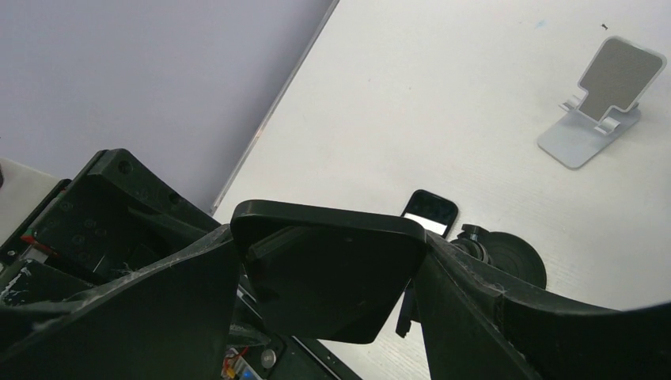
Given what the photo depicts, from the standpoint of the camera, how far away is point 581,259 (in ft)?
1.387

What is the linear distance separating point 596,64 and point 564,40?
152mm

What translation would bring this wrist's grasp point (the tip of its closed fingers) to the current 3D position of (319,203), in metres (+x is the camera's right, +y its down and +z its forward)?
(-0.023, 0.011, 0.490)

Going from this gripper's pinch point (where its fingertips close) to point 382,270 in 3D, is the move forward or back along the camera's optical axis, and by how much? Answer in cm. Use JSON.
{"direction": "back", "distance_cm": 2.1}

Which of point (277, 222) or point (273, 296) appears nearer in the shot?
point (277, 222)

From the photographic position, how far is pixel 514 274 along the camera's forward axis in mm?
434

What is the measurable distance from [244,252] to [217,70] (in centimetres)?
67.8

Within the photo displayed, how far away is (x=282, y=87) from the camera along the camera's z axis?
797 millimetres

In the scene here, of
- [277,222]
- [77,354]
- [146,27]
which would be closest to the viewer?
[77,354]

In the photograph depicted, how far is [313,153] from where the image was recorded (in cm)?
68.5

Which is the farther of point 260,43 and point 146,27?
point 260,43

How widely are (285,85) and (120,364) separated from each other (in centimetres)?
78.8

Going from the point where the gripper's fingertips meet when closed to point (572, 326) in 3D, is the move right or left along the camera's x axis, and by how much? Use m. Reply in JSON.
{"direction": "right", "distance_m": 0.037}

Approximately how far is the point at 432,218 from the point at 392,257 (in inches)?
16.40

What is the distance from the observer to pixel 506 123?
521mm

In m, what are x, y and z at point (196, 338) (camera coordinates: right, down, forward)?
(-0.038, 0.041, 0.093)

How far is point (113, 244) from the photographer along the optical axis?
0.187 metres

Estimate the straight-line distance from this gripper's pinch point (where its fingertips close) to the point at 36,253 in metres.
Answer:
0.136

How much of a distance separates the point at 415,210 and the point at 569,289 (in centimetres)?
22.1

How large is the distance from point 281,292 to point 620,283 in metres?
0.447

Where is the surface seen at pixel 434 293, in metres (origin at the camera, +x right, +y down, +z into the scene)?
(0.034, 0.035, 0.113)

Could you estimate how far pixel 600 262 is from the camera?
0.413 meters

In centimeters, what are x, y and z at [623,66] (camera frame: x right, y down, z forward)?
(32.2, -13.5, 37.4)

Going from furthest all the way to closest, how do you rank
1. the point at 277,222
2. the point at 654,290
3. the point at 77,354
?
the point at 654,290, the point at 277,222, the point at 77,354

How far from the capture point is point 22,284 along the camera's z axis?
0.144 m

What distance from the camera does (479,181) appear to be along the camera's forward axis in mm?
512

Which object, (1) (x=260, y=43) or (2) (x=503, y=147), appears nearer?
(2) (x=503, y=147)
